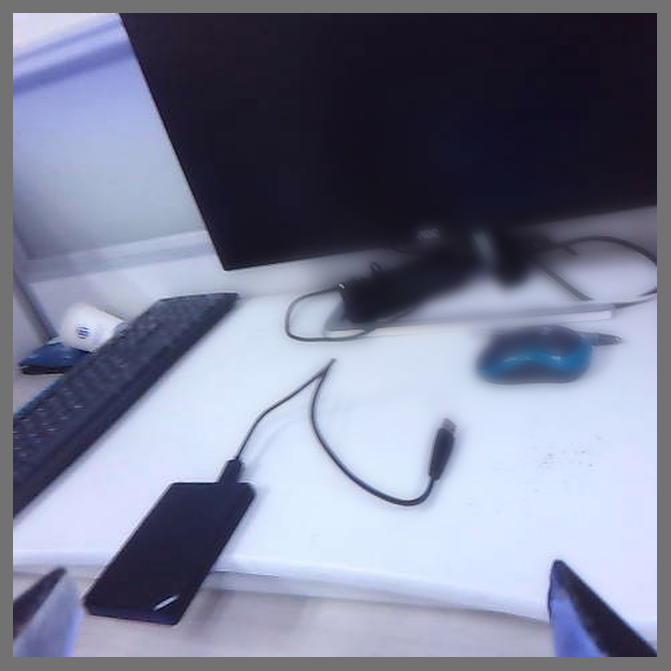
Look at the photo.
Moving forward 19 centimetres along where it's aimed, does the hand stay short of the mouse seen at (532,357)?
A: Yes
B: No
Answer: A: Yes
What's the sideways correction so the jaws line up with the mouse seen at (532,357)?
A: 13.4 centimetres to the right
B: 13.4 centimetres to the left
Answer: A: 13.4 centimetres to the right
